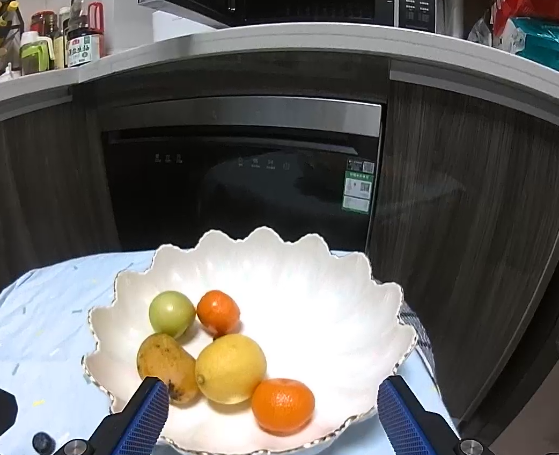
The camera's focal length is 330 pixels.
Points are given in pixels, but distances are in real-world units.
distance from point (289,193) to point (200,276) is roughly 24.2 centimeters
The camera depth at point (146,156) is 63.2 centimeters.
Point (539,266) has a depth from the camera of 41.9 centimeters.
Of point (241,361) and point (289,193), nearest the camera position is point (241,361).
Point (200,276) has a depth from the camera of 36.7 centimeters.
